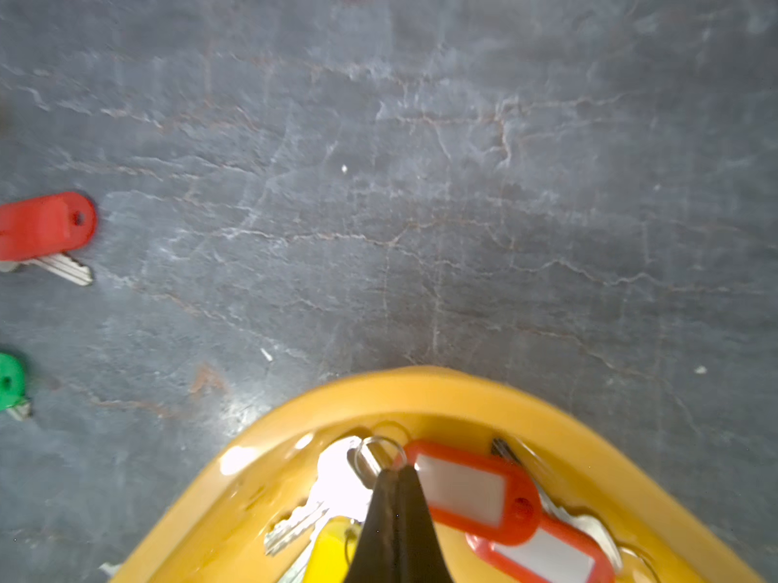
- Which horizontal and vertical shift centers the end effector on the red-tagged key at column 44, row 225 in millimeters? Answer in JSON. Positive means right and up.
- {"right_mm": -144, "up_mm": 50}
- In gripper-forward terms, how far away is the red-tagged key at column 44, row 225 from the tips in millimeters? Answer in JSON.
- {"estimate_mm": 66}
